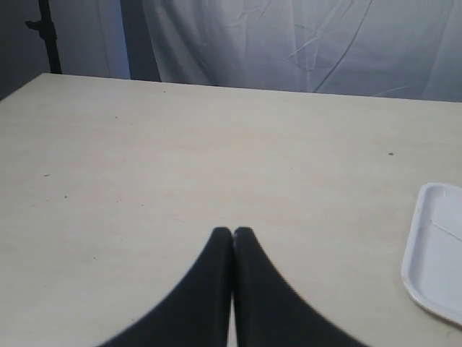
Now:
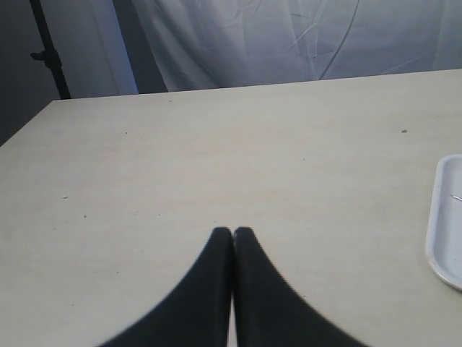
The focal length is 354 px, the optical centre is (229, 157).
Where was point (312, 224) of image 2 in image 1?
[295, 232]
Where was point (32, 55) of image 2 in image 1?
[27, 23]
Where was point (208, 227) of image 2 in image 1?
[192, 222]
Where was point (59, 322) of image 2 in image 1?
[29, 301]
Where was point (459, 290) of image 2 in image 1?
[430, 313]
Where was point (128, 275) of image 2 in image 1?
[105, 261]
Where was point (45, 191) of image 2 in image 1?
[26, 164]
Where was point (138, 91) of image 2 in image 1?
[131, 76]
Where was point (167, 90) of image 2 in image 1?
[160, 79]
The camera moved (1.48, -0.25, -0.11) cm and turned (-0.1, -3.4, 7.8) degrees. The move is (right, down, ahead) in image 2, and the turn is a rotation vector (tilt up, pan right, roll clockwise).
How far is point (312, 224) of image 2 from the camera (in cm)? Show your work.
Same point in image 1: (295, 232)
Lens distortion: small
Without the rotation = (295, 232) rotated by (0.1, 3.4, -7.8) degrees = (327, 221)
Shift in x = 327 − 312 = 15 px
Pixels from centre = 327 − 229 = 98 px
Depth = (focal length × move right − pixels from centre × move ahead) / shift = (354 × 1.48 − 98 × (-0.11)) / 15 = (523.92 − (-10.78)) / 15 = 534.7 / 15 = 35.6 cm
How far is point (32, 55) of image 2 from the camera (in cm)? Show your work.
Same point in image 1: (27, 23)
Lens distortion: small
Without the rotation = (27, 23) rotated by (0.1, 3.4, -7.8) degrees = (38, 53)
Shift in x = 38 − 32 = 6 px, too small to triangulate
Depth ≈ 75.1 cm
